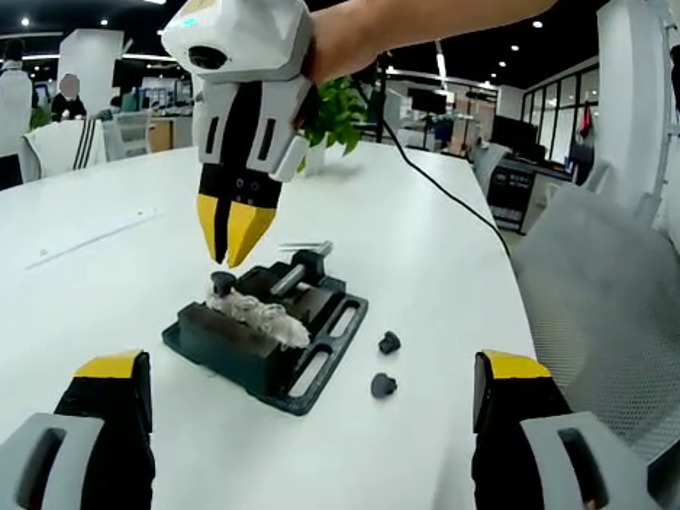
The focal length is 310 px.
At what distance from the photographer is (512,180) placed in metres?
2.621

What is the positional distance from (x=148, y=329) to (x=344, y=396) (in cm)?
17.8

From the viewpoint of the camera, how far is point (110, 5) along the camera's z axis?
2544 millimetres

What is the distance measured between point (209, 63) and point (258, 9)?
0.141 feet

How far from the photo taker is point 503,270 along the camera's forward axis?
42.6 centimetres

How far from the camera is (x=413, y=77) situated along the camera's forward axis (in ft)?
18.309

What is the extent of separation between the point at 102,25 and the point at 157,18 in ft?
3.697

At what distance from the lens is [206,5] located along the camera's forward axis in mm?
109

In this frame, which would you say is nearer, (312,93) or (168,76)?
(312,93)

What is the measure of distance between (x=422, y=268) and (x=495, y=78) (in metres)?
7.085

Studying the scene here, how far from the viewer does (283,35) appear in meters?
0.133

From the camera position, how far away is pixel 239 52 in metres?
0.131

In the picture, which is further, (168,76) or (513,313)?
(168,76)

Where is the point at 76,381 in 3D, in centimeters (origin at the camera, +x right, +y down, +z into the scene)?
(-8.1, 4.4, 6.4)

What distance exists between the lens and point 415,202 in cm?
71.0

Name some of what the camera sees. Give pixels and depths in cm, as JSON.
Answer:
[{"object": "dark stopper", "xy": [221, 281], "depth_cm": 20.5}]

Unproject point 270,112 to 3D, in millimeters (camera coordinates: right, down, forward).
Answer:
(-42, -88, 170)

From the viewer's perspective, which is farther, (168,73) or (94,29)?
(168,73)
